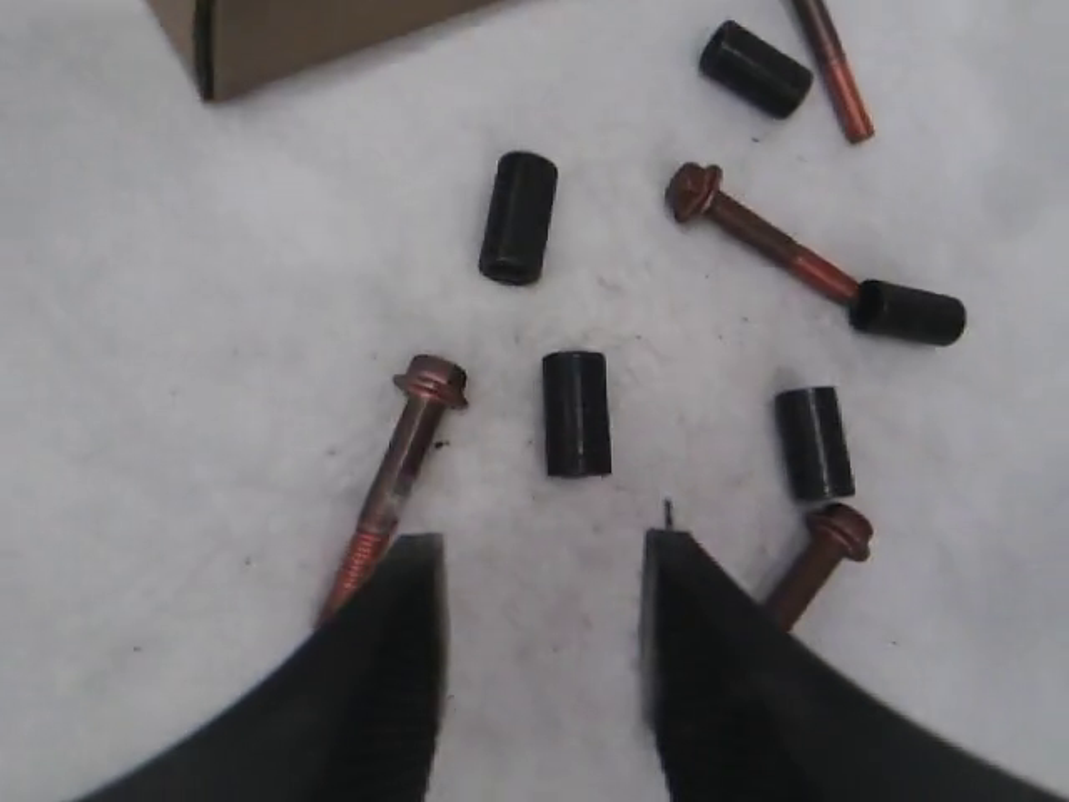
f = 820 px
Operator: The length of the sleeve is what?
Robot: About 3.4 cm.
Operator: For my lab report, what is the width of the sleeve?
Robot: About 1.7 cm.
Operator: How far from the camera would you say the sleeve is?
Robot: About 21.9 cm.
Operator: What distance is the bolt from the camera at?
Robot: About 20.4 cm.
Operator: Measure how far the sleeve at (577, 413) and the bolt at (398, 477) are from each other.
Robot: About 5.0 cm.
